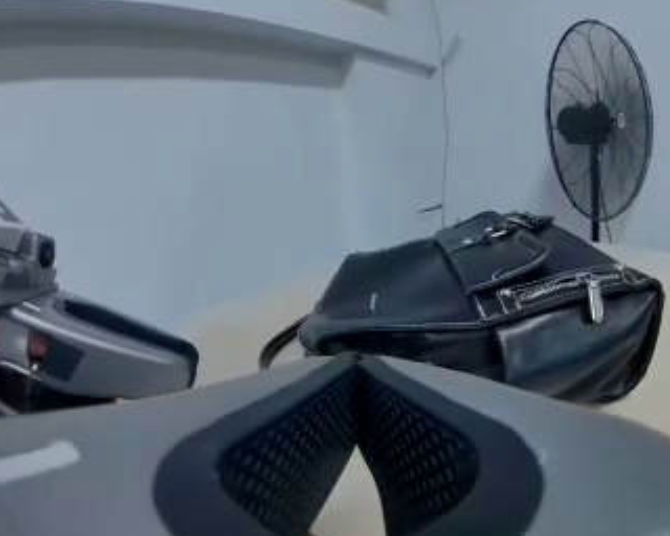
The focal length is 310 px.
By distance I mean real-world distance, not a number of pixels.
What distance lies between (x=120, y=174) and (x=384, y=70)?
3.804 feet

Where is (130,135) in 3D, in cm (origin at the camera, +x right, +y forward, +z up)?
(-57.7, 75.4, 34.4)

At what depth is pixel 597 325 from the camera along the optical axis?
7.33 inches

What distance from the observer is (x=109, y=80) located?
0.675m

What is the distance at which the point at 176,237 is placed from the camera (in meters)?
0.906

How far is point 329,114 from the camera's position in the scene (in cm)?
119.5

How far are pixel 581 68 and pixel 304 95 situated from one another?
1081 mm

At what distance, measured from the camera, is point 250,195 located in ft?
3.407

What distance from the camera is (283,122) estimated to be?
1.067m

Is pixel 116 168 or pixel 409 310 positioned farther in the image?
pixel 116 168

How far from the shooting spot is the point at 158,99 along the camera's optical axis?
777 millimetres

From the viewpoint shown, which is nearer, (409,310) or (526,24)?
(409,310)

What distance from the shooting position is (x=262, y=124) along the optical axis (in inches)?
40.04

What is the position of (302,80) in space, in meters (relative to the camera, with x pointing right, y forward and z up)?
(-0.135, 1.081, 0.713)

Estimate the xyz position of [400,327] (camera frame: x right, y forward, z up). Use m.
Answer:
(0.048, 0.235, -0.045)

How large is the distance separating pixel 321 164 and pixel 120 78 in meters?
0.765

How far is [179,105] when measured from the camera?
82.1 cm

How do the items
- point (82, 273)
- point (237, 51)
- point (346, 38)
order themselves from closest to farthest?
point (82, 273)
point (237, 51)
point (346, 38)

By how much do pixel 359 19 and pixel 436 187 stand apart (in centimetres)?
92.8

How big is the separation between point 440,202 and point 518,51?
2.911ft

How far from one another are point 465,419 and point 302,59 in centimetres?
130.5

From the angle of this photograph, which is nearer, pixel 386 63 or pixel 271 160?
pixel 271 160

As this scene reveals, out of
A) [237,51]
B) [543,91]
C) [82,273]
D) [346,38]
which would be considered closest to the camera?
[82,273]
